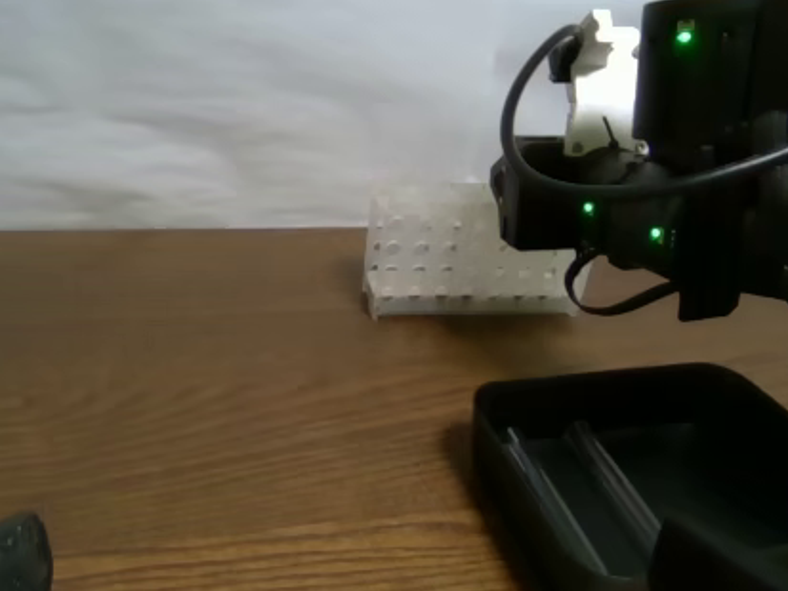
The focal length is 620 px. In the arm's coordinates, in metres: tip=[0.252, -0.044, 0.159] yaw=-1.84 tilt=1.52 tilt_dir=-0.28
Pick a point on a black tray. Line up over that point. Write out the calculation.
Black tray: at (684, 481)
Where the gripper would land: below the picture
Gap right in the picture ≈ 0.199 m
Gap up in the picture ≈ 0.214 m
Picture right, in the arm's axes = (cos(yaw), sin(yaw)) = (cos(-1.84), sin(-1.84)) = (-0.266, -0.964)
Picture up, in the arm's axes = (-sin(yaw), cos(yaw)) = (0.964, -0.266)
Move = gap right × picture right + gap up × picture up = 0.199 × (-0.266, -0.964) + 0.214 × (0.964, -0.266) = (0.153, -0.249) m
New position = tip + move = (0.252, -0.044) + (0.153, -0.249) = (0.405, -0.293) m
Length of the move = √(0.153² + (-0.249)²) = 0.292 m
Lined up before the move (within 0.02 m)? 0.292 ≥ 0.02, so no
